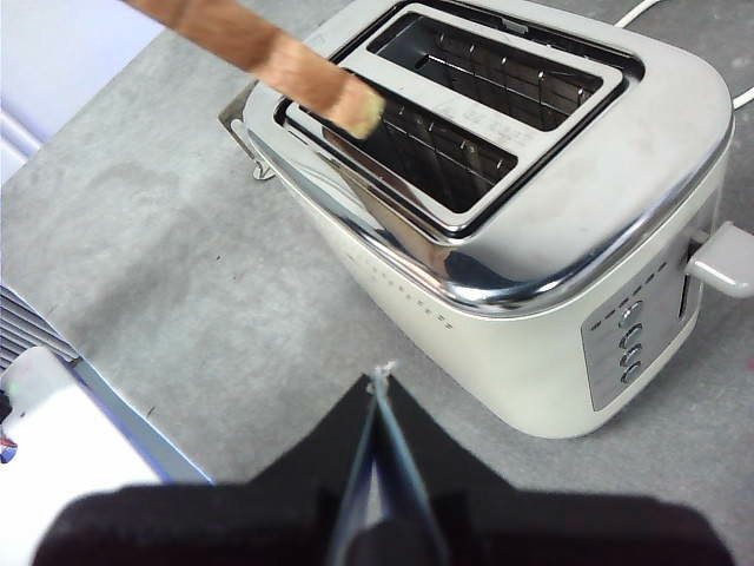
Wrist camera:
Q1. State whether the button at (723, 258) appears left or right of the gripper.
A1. That's right.

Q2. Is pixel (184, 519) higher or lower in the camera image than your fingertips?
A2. In the camera image, pixel (184, 519) appears lower than the fingertips.

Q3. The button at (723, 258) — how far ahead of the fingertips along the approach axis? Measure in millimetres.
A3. Something like 94 millimetres.

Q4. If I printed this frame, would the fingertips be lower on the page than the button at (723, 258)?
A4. Yes.

